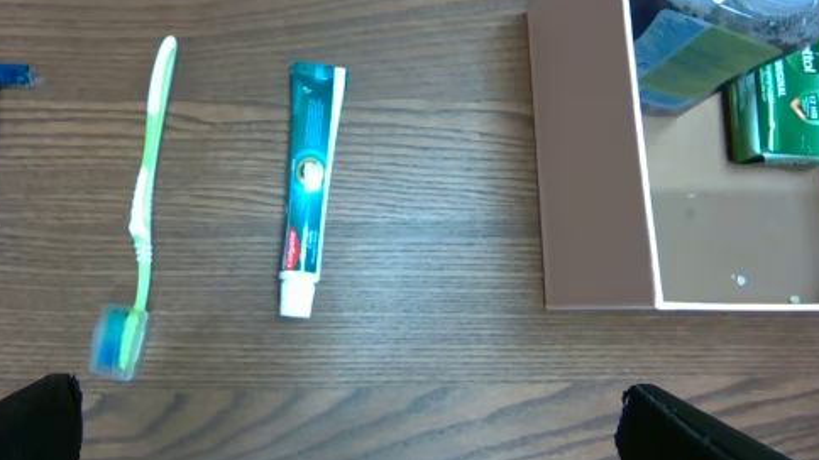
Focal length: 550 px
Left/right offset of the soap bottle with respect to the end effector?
Right 16.2 centimeters.
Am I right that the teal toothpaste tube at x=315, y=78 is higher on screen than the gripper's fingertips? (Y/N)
Y.
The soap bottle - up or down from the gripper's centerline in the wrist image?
Up.
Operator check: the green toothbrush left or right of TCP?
Left.
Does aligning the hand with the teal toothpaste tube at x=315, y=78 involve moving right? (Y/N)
N.
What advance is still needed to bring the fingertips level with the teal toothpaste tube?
24.6 centimeters.
